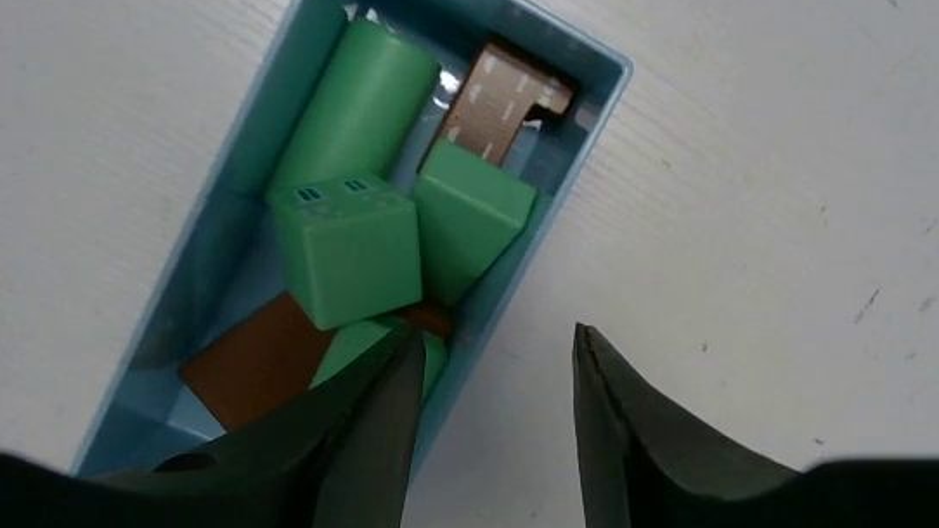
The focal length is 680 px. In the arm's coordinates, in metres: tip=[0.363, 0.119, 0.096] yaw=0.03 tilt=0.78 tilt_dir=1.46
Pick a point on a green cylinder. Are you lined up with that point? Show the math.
Green cylinder: at (376, 83)
Where the gripper would land if lowered straight down: (489, 324)
Error right in the image ~ -0.029 m
Error up in the image ~ 0.062 m
Image right, in the arm's axes = (cos(yaw), sin(yaw)) = (cos(0.03), sin(0.03)) = (1.000, 0.030)
Image up, in the arm's axes = (-sin(yaw), cos(yaw)) = (-0.030, 1.000)
Move = error right * image right + error up * image up = -0.029 * (1.000, 0.030) + 0.062 * (-0.030, 1.000) = (-0.031, 0.061) m
New position = tip + move = (0.363, 0.119) + (-0.031, 0.061) = (0.332, 0.180) m
Length of the move = sqrt((-0.031)**2 + 0.061**2) = 0.068 m
Lined up (within 0.02 m)? 0.068 >= 0.02, so no
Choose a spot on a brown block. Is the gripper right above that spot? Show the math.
Brown block: at (260, 364)
Where the gripper would land if lowered straight down: (489, 324)
Error right in the image ~ -0.065 m
Error up in the image ~ -0.018 m
Image right, in the arm's axes = (cos(yaw), sin(yaw)) = (cos(0.03), sin(0.03)) = (1.000, 0.030)
Image up, in the arm's axes = (-sin(yaw), cos(yaw)) = (-0.030, 1.000)
Move = error right * image right + error up * image up = -0.065 * (1.000, 0.030) + (-0.018) * (-0.030, 1.000) = (-0.064, -0.020) m
New position = tip + move = (0.363, 0.119) + (-0.064, -0.020) = (0.299, 0.099) m
Length of the move = sqrt((-0.064)**2 + (-0.020)**2) = 0.067 m
Lined up (within 0.02 m)? 0.067 >= 0.02, so no
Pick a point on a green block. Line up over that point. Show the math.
Green block: at (473, 205)
Where the gripper would land if lowered straight down: (489, 324)
Error right in the image ~ -0.004 m
Error up in the image ~ 0.029 m
Image right, in the arm's axes = (cos(yaw), sin(yaw)) = (cos(0.03), sin(0.03)) = (1.000, 0.030)
Image up, in the arm's axes = (-sin(yaw), cos(yaw)) = (-0.030, 1.000)
Move = error right * image right + error up * image up = -0.004 * (1.000, 0.030) + 0.029 * (-0.030, 1.000) = (-0.005, 0.029) m
New position = tip + move = (0.363, 0.119) + (-0.005, 0.029) = (0.358, 0.148) m
Length of the move = sqrt((-0.005)**2 + 0.029**2) = 0.029 m
Lined up to begin with (within 0.02 m)? 0.029 >= 0.02, so no
